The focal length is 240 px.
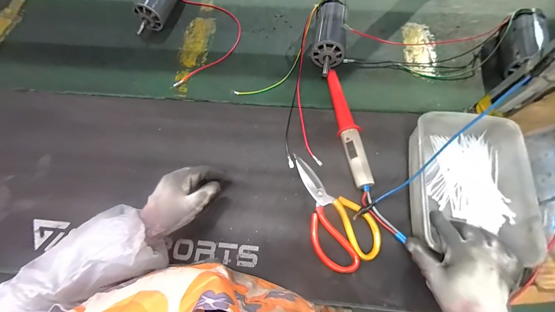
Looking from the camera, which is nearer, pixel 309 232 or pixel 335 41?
pixel 309 232

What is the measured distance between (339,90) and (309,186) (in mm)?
200

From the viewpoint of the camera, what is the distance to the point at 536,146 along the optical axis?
1.410 feet

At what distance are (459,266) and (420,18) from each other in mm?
580

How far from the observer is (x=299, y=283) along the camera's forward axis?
37.1 centimetres

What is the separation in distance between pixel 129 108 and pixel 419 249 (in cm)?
56.5

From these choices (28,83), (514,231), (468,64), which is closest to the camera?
(514,231)

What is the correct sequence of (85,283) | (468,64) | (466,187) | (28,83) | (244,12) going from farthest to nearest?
(28,83) → (244,12) → (468,64) → (466,187) → (85,283)

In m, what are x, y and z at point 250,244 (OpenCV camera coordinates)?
(-0.043, 0.146, 0.398)

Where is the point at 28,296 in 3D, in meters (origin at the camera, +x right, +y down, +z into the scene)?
(-0.244, 0.138, 0.238)

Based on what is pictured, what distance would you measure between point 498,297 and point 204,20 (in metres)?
0.741

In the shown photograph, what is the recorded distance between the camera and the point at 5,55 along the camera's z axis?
635 millimetres

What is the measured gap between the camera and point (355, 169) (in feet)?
1.339

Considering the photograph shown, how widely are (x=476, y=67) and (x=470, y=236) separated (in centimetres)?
41.9

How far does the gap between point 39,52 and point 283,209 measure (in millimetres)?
851

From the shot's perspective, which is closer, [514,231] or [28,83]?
[514,231]

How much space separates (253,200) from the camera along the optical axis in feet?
1.392

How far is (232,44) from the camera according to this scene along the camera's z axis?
0.582m

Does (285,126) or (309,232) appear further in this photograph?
(285,126)

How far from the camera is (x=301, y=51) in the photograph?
1.768 ft

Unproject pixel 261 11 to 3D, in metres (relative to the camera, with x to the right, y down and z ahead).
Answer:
(-0.041, -0.368, 0.619)

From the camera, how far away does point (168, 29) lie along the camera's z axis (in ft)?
1.987

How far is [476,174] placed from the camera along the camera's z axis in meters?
0.412
